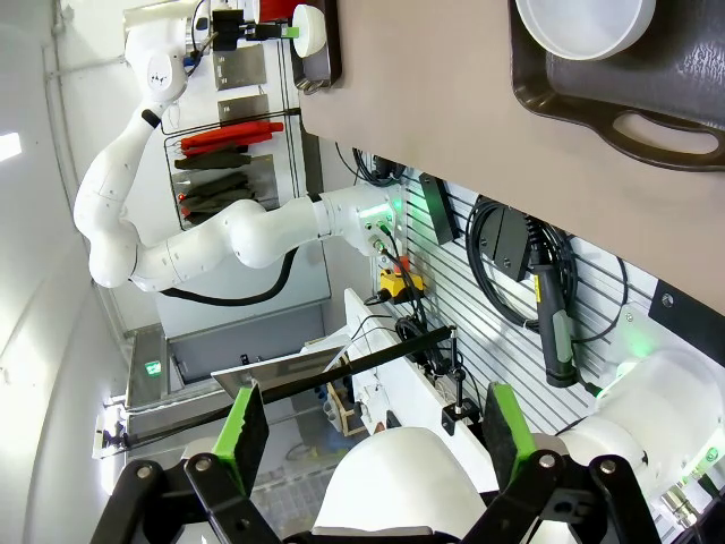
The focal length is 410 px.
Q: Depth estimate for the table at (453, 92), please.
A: 43.2 centimetres.
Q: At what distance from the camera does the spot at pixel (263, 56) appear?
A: 359.9 centimetres.
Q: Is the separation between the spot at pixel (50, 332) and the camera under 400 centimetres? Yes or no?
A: Yes.
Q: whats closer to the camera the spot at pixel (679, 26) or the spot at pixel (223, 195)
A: The spot at pixel (679, 26).
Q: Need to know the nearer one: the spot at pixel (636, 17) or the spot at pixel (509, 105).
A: The spot at pixel (636, 17).
